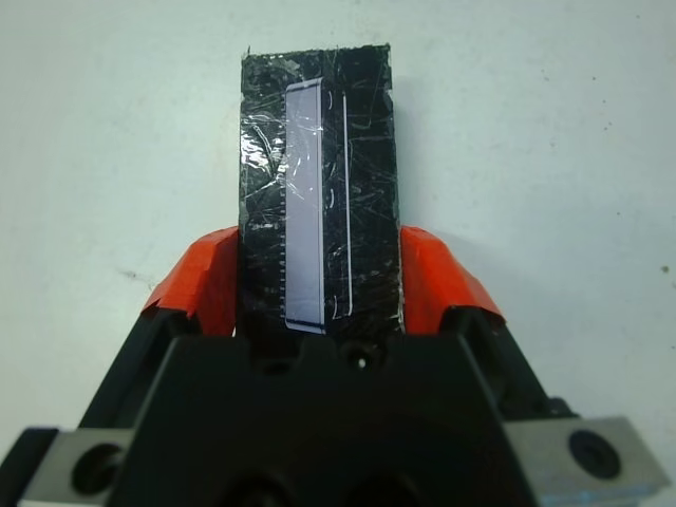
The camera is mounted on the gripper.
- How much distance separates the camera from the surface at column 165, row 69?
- The camera is 0.160 m from the surface at column 165, row 69.
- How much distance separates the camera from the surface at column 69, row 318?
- The camera is 0.148 m from the surface at column 69, row 318.
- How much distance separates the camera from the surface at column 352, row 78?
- The camera is 0.119 m from the surface at column 352, row 78.
